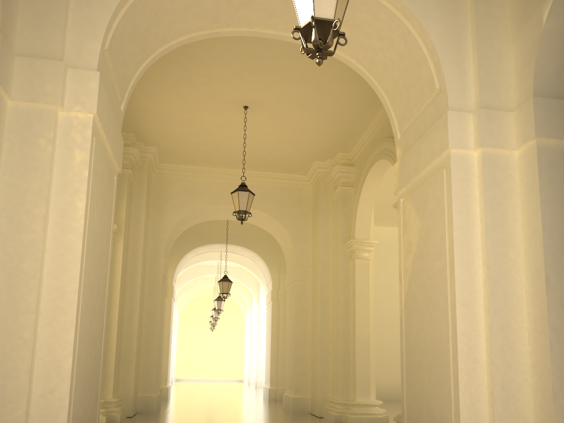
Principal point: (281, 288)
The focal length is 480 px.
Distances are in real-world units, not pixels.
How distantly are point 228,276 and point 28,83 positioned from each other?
22.5 m

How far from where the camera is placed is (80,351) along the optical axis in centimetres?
445

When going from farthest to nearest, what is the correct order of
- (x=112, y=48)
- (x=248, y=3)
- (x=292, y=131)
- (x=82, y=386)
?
(x=292, y=131)
(x=248, y=3)
(x=112, y=48)
(x=82, y=386)

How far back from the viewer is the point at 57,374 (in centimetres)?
413

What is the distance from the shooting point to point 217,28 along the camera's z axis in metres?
6.25

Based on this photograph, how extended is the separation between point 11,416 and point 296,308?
9.71 meters

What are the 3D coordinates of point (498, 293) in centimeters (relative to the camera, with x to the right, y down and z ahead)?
(217, 5, 483)

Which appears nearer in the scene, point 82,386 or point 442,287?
point 82,386

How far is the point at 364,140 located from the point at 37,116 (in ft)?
27.2

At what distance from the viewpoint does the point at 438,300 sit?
5204 mm

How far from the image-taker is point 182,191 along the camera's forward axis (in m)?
13.2

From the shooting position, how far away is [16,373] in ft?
13.1

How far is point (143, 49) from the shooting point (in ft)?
18.9

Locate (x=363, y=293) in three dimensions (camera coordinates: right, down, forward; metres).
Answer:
(1.94, 0.11, 11.43)

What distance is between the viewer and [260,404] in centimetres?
1543

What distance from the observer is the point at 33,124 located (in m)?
4.32

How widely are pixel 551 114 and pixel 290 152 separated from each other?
7.96 metres

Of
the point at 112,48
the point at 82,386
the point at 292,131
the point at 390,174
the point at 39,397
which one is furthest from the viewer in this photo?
the point at 390,174

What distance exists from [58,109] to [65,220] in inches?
41.0

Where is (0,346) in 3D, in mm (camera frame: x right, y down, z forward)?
(-2336, 483, 3999)

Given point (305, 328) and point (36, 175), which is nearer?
point (36, 175)

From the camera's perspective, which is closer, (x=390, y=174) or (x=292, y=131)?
(x=292, y=131)

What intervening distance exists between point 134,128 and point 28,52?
6.98m
